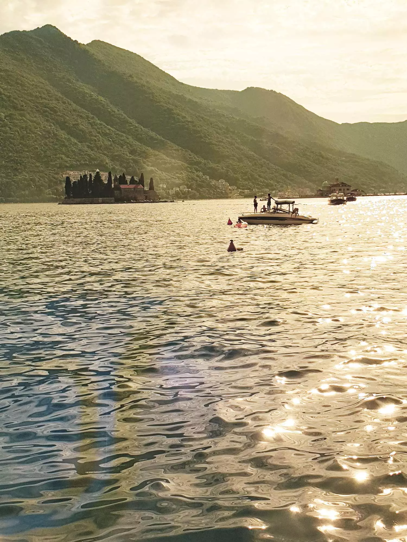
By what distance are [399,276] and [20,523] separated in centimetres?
1977

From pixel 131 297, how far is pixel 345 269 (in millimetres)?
11323

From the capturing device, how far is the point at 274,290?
19.8 meters

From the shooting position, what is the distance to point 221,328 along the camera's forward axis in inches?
542

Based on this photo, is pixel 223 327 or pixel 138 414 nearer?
pixel 138 414

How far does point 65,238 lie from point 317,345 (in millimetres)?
40198

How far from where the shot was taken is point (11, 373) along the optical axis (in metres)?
10.3

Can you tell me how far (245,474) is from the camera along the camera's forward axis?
20.4 feet

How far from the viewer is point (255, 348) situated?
11875 mm

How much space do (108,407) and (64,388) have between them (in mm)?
1225

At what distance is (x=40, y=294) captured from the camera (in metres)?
19.2

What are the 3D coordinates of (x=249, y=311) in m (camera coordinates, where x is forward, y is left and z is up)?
(15.94, -1.32, -1.15)

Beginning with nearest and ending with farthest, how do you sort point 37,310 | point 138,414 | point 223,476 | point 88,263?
point 223,476 → point 138,414 → point 37,310 → point 88,263

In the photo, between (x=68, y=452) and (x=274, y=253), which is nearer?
(x=68, y=452)

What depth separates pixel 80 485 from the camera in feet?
19.8

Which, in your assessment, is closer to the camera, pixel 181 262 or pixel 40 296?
pixel 40 296

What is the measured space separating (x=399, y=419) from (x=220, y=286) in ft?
43.6

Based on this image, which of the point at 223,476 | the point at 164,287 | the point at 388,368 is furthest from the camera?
the point at 164,287

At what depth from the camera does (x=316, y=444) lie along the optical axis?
6973mm

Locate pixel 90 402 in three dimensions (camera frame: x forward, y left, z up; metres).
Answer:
(8.70, 1.76, -2.05)

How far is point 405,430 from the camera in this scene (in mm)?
7316

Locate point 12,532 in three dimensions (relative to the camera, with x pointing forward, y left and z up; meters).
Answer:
(5.12, 1.75, -2.40)

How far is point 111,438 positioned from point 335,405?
3.33 metres
